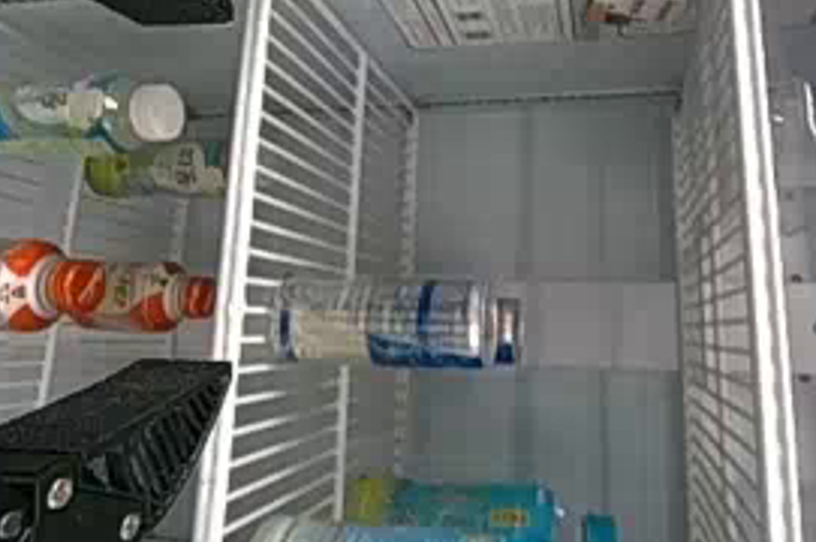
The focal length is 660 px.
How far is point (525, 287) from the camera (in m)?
0.666
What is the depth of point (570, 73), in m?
0.622
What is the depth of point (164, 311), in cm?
57.0
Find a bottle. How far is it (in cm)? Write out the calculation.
Pixel: (100, 115)
Opposite edges: (59, 84), (61, 150)
Apparent size = sqrt((61 - 59)**2 + (150 - 84)**2) = 66 px
Actual size ~ 4.9 cm
Depth = focal length * actual size / apparent size = 660 * 4.9 / 66 = 49.0 cm
